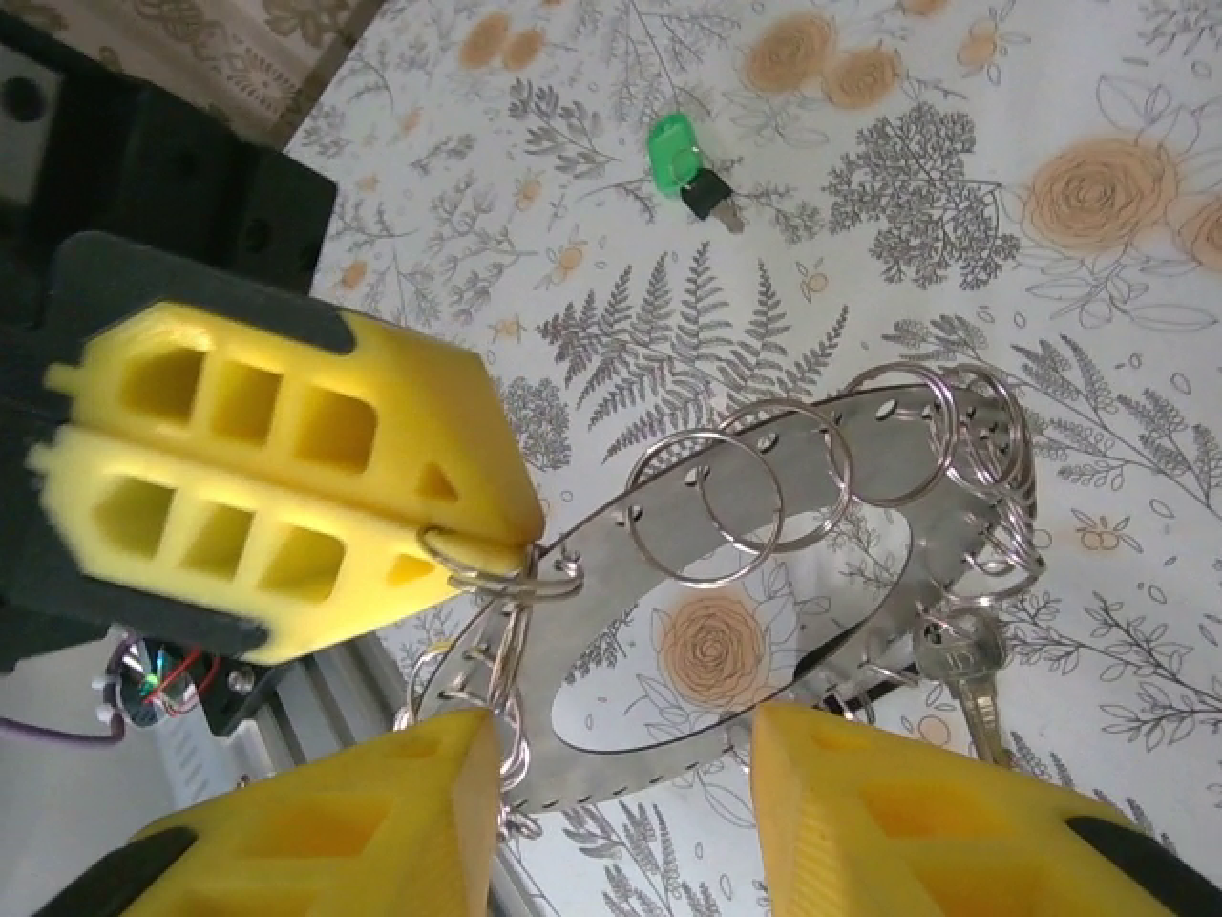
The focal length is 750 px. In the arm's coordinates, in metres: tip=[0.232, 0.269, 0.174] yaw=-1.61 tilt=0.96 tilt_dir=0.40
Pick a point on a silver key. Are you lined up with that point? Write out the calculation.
Silver key: pixel (974, 698)
Going straight down, the gripper lands at: (901, 755)
Gap right in the picture ≈ 0.022 m
Gap up in the picture ≈ 0.015 m
Picture right, in the arm's axes = (cos(yaw), sin(yaw)) = (cos(-1.61), sin(-1.61)) = (-0.039, -0.999)
Picture up, in the arm's axes = (-sin(yaw), cos(yaw)) = (0.999, -0.039)
Move = gap right · picture right + gap up · picture up = 0.022 · (-0.039, -0.999) + 0.015 · (0.999, -0.039) = (0.014, -0.023) m
New position = tip + move = (0.232, 0.269) + (0.014, -0.023) = (0.246, 0.246) m
Distance to move = √(0.014² + (-0.023)²) = 0.027 m
Lined up (within 0.02 m)? 0.027 ≥ 0.02, so no
